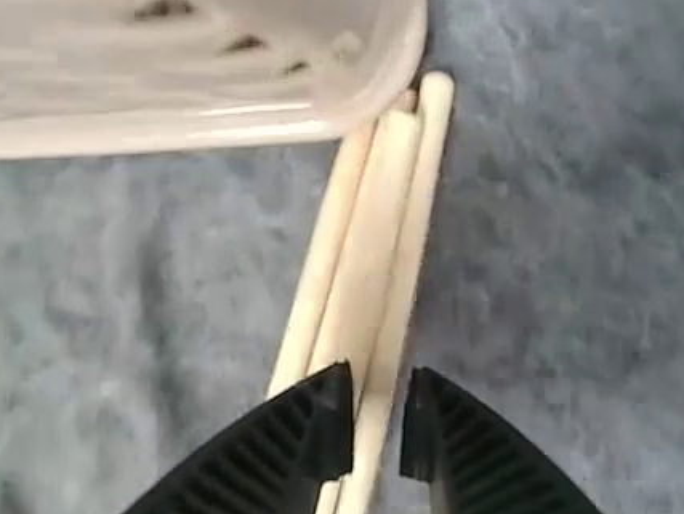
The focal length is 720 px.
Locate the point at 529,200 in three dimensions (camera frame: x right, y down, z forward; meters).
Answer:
(0.032, -0.010, 0.123)

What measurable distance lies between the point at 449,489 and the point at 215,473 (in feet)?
0.106

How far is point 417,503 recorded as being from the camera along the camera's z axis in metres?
0.132

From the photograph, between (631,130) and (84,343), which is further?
(84,343)

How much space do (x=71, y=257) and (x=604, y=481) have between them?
108 mm

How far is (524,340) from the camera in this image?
12.5 cm

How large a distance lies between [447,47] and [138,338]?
0.260 ft

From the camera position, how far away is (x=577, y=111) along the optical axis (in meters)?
0.119

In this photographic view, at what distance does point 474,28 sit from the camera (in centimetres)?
12.2

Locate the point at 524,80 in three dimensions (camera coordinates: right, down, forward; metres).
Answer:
(0.031, -0.030, 0.121)

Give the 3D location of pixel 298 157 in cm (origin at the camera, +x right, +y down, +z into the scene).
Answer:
(-0.8, -1.8, 13.2)

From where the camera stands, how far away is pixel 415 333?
13.0 centimetres

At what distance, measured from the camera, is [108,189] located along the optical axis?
14.2 cm

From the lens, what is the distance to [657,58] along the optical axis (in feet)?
0.379

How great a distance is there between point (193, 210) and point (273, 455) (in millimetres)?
53

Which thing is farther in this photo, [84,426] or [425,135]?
[84,426]

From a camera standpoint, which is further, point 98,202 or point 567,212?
point 98,202

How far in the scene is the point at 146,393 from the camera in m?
0.143

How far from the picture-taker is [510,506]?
93 millimetres

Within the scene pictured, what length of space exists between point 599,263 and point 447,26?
0.048m

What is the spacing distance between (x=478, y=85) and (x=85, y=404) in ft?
0.318
